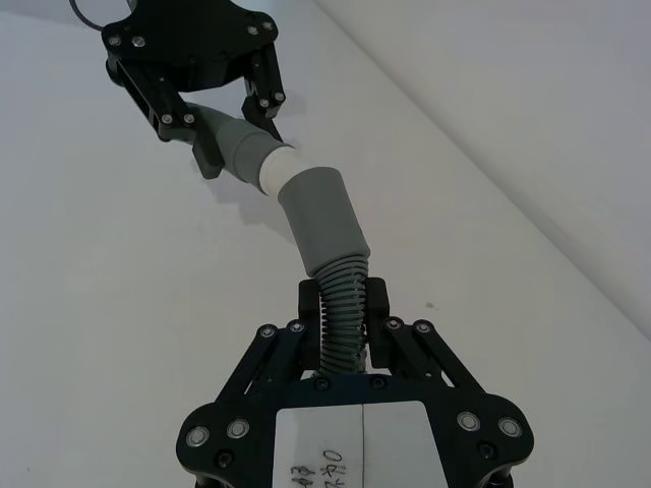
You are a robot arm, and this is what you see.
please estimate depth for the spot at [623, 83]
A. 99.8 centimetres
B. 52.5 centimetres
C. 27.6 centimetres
C. 27.6 centimetres
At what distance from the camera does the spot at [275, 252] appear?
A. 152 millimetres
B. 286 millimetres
B. 286 millimetres
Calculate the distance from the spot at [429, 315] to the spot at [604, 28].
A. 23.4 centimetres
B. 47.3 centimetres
A. 23.4 centimetres
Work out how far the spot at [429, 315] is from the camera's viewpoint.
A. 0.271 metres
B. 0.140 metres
A. 0.271 metres
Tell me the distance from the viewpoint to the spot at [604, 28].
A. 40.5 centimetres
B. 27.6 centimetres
B. 27.6 centimetres
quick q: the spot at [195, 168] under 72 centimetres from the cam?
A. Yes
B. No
A. Yes
